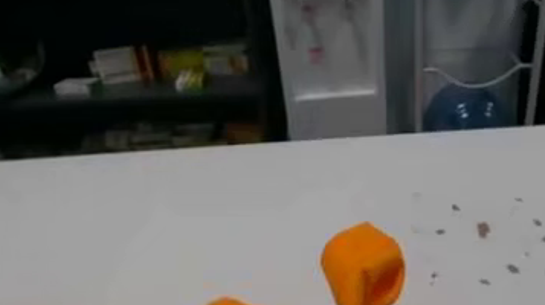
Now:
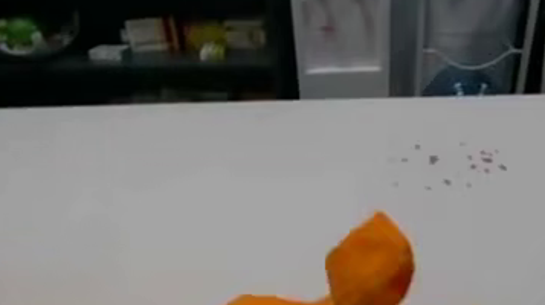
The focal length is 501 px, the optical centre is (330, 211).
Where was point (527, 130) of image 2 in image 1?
out of view
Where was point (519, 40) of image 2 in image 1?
[527, 54]
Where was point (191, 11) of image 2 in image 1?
[166, 38]
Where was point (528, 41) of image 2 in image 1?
[539, 55]
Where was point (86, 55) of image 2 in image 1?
[51, 90]
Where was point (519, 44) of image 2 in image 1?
[528, 59]
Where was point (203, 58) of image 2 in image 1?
[180, 88]
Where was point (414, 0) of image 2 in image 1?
[408, 16]
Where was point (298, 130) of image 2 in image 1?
[283, 189]
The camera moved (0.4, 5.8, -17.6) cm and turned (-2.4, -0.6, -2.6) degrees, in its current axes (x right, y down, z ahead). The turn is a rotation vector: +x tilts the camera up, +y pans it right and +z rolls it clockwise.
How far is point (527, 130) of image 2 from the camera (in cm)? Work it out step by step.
Match in image 1: out of view, so can't triangulate
Depth by eye: about 55.5 cm
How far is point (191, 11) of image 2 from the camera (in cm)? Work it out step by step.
Match in image 1: (166, 38)
Lens distortion: small
With the camera's turn undone = (166, 38) rotated by (2.4, 0.6, 2.6) degrees = (178, 7)
Parallax in x = 178 - 191 = -13 px
Pixels from centre = 178 - 330 = -152 px
Depth = (focal length * move right - pixels from centre * move ahead) / parallax = (501 * 0.4 - (-152) * (-17.6)) / (-13) = (200.4 - 2675.2) / (-13) = -2474.8 / (-13) = 190.4 cm
